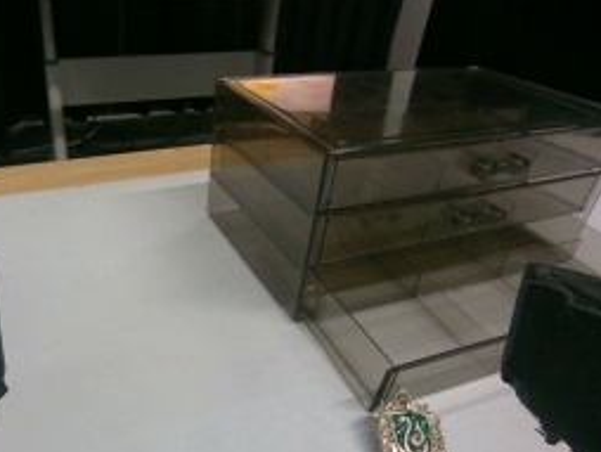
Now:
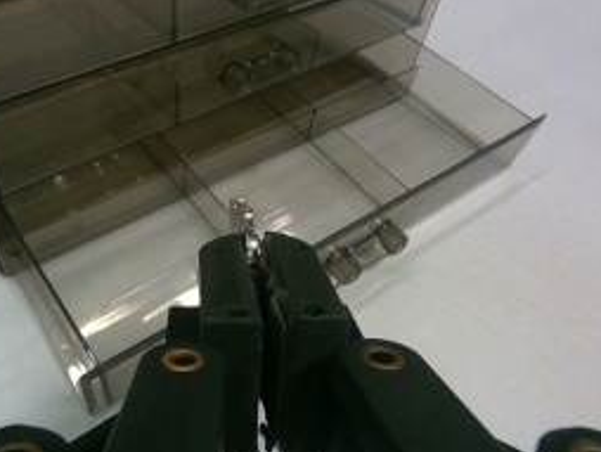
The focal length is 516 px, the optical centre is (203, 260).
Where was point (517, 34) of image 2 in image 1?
out of view
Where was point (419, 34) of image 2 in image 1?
[583, 217]
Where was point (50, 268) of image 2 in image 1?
[323, 322]
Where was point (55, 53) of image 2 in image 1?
[379, 187]
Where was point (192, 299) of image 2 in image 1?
hidden
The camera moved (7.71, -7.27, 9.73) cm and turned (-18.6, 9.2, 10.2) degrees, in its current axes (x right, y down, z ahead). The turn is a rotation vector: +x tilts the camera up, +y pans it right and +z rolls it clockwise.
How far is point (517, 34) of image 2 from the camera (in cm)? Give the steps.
Same point in image 1: out of view, so can't triangulate
Depth ≈ 32.8 cm
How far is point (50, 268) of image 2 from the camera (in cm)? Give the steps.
Same point in image 1: (323, 322)
Lens distortion: small
Corrected for the turn = (323, 322) rotated by (18.6, -9.2, -10.2) degrees = (233, 139)
Shift in x = 233 - 50 = 183 px
Pixels from centre = 233 - 203 = 30 px
Depth = (focal length × move right - pixels from centre × move ahead) / shift = (516 × 7.71 - 30 × 9.73) / 183 = (3978.36 - 291.9) / 183 = 3686.46 / 183 = 20.1 cm
